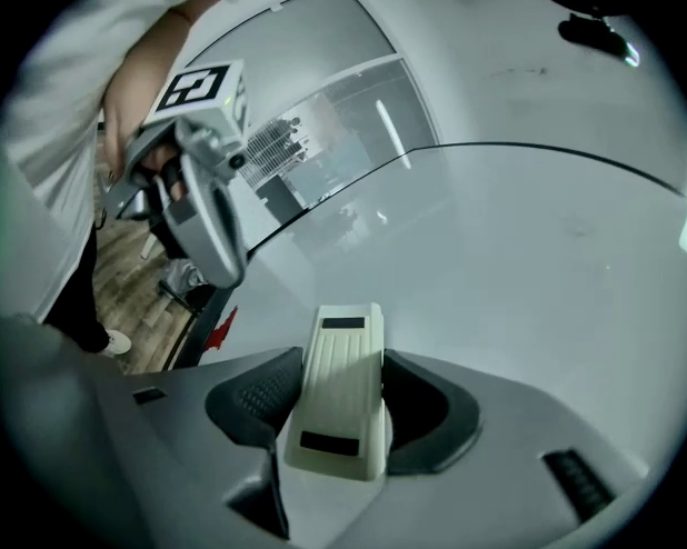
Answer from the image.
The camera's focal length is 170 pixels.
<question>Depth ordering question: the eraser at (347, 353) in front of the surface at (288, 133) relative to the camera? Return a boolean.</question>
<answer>True</answer>
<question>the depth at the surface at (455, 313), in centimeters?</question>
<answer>11.6</answer>
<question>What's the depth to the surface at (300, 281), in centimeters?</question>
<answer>29.3</answer>
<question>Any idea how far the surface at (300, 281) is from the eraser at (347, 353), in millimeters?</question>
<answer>213</answer>
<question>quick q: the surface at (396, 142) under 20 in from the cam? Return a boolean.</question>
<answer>False</answer>
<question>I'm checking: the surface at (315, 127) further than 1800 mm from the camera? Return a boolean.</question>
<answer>False</answer>
